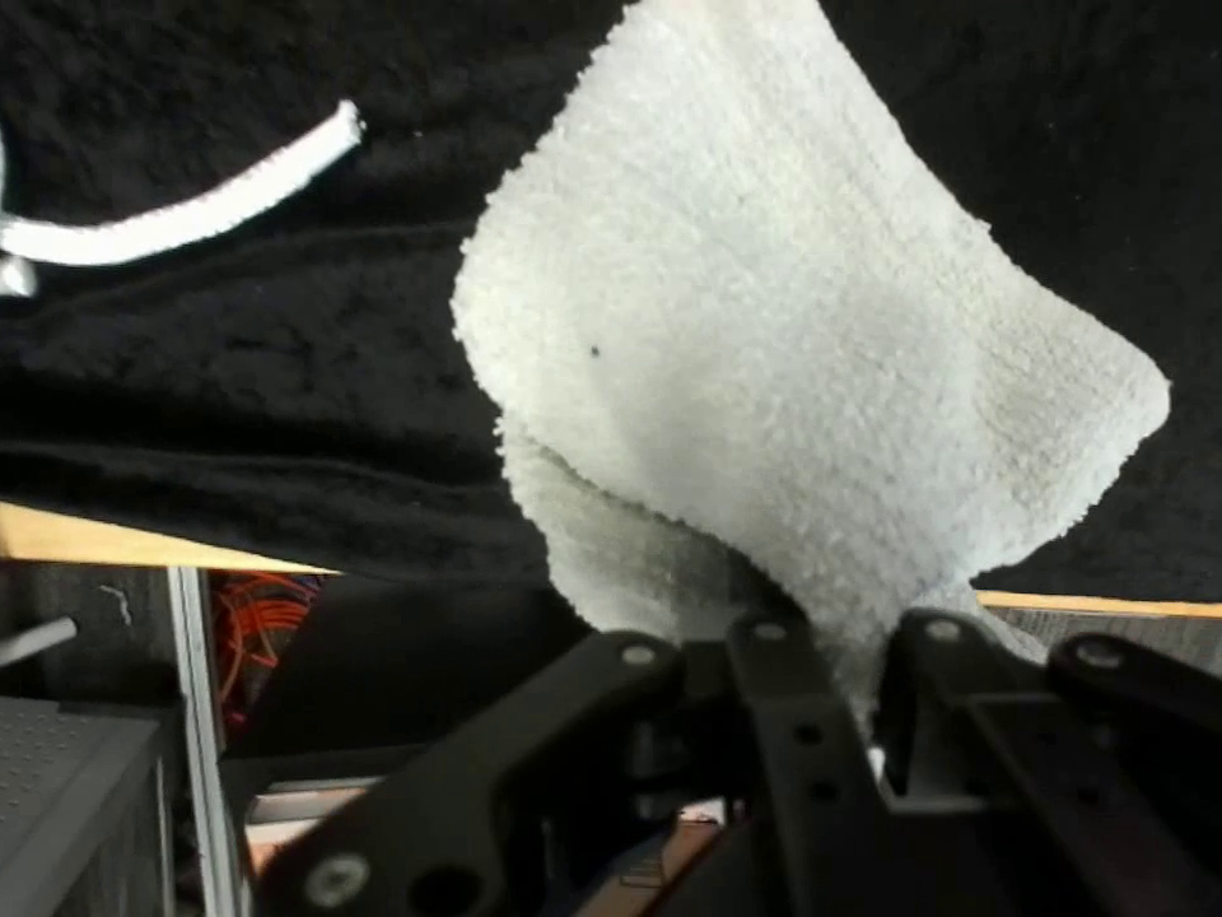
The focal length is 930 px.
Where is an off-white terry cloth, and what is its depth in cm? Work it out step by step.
Pixel: (797, 386)
Edge pixels: (548, 548), (938, 184)
Span in pixels = sqrt((938 - 548)**2 + (548 - 184)**2) = 533 px
True span ~ 8.6 cm
Depth = focal length * true span / span in pixels = 930 * 8.6 / 533 = 15.0 cm
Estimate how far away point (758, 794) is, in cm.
9.2
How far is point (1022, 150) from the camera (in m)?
0.338
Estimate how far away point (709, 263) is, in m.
0.142
